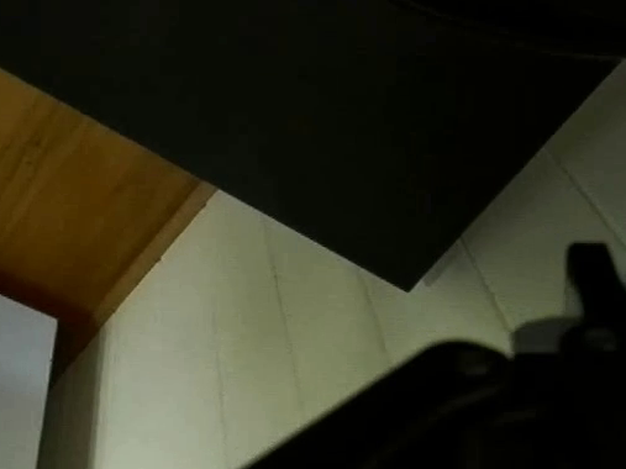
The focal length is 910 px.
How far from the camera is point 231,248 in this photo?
2.870 ft

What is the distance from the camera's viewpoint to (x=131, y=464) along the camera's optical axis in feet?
2.689

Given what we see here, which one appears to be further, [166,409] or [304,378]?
[166,409]

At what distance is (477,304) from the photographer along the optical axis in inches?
20.72

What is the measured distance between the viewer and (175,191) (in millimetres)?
1009

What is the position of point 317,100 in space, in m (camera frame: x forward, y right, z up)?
(0.469, 0.003, 0.069)

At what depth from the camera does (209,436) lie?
72.9 centimetres

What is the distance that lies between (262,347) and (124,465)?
0.645 feet

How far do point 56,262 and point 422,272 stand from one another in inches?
23.50

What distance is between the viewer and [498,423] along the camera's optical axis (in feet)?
0.384

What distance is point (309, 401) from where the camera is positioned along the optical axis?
633 mm

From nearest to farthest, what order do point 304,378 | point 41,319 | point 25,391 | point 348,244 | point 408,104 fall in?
1. point 408,104
2. point 348,244
3. point 304,378
4. point 25,391
5. point 41,319

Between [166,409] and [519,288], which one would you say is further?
[166,409]

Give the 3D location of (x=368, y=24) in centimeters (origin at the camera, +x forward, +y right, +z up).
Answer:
(44.8, 2.8, 10.4)

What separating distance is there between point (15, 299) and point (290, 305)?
444mm

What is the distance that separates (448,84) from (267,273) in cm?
35.1

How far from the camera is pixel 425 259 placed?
0.535 meters

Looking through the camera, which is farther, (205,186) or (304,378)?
(205,186)

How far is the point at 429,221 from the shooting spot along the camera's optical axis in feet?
1.708

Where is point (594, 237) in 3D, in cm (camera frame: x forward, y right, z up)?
(46.7, 15.0, -0.2)

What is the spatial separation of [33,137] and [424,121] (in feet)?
1.879

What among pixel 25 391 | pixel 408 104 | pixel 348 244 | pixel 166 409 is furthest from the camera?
pixel 25 391

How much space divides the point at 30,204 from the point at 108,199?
0.074m
